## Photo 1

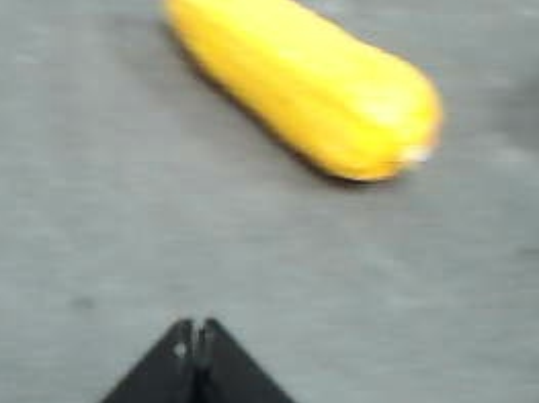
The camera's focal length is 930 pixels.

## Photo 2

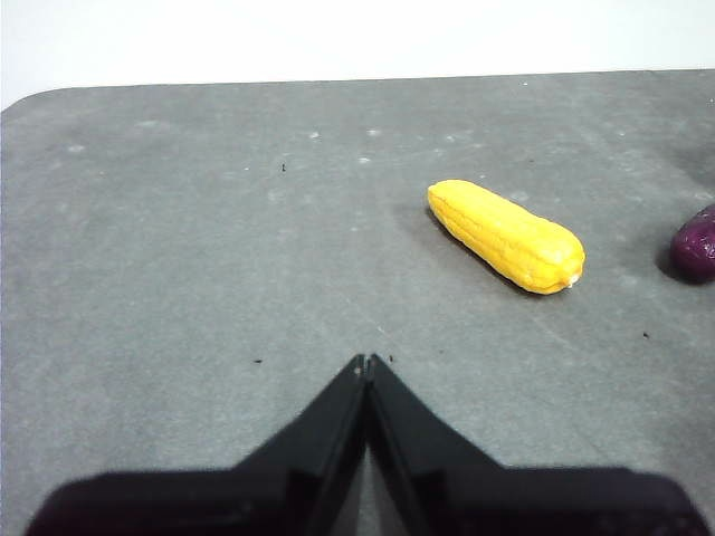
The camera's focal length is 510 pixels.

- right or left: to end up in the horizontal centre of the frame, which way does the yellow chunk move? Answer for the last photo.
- left
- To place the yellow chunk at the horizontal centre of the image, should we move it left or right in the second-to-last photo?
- left
